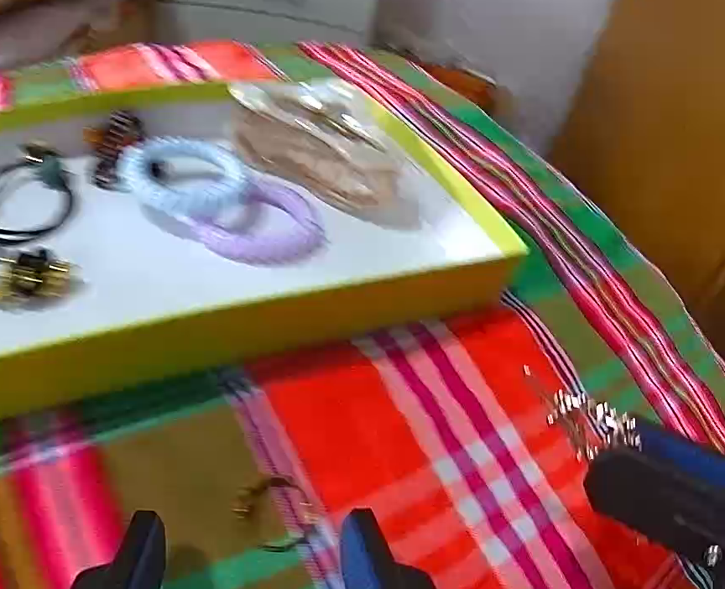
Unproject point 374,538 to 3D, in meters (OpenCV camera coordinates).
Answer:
(0.004, 0.051, 0.101)

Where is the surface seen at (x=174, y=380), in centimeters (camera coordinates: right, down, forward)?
(-5.7, 2.5, 14.7)

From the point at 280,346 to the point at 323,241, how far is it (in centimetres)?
6.7

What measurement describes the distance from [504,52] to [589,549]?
136.1cm

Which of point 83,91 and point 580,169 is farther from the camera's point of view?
point 580,169

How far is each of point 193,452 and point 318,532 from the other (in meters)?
0.042

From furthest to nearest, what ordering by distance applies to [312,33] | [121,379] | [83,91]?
[312,33] → [83,91] → [121,379]

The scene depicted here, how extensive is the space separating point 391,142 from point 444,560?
0.178m

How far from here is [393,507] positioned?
0.473ft

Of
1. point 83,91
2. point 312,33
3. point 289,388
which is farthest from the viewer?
point 312,33

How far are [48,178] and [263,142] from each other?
0.328 ft

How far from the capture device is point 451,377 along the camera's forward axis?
18.9cm

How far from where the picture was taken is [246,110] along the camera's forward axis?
229mm

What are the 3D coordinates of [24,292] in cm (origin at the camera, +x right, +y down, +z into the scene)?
(-11.1, -0.5, 14.5)

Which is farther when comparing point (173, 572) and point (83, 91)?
point (83, 91)

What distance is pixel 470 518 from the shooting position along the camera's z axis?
150mm

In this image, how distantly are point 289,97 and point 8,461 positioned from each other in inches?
8.04

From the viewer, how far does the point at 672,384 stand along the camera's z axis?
0.243m

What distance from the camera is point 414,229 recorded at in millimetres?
247

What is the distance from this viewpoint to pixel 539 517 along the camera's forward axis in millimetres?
159

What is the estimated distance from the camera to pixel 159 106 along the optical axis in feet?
0.758

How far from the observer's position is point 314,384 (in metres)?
0.164

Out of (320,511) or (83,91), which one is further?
(83,91)
